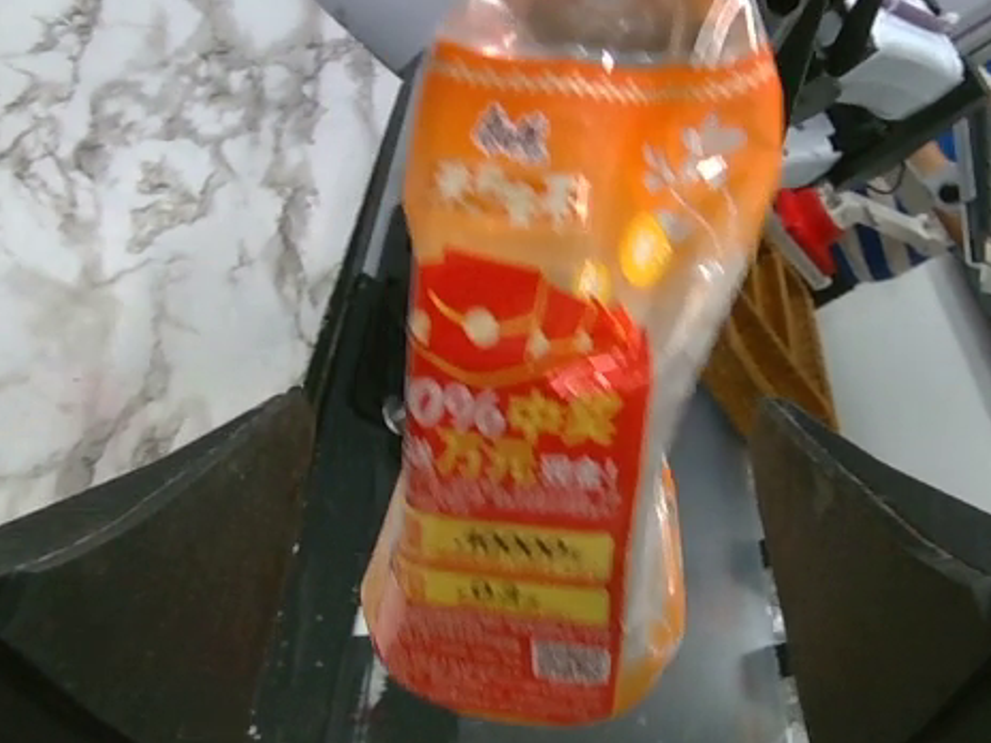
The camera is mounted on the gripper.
**Question:** From this camera angle, which side of the orange bottle @ (594, 159) should you search to find the marble: right or left?
A. right
B. left
**Answer:** B

**Question:** To push the orange bottle @ (594, 159) away from the marble, which side of the orange bottle @ (594, 159) does my hand go on, right or left, from the camera's view?
A. right
B. left
**Answer:** B

**Question:** Would the lens need a longer focus distance for the orange bottle @ (594, 159) than for the marble?
A. yes
B. no
**Answer:** B

**Question:** Would the marble need a longer hook than the orange bottle @ (594, 159) to pull it in to the camera?
A. yes
B. no
**Answer:** A

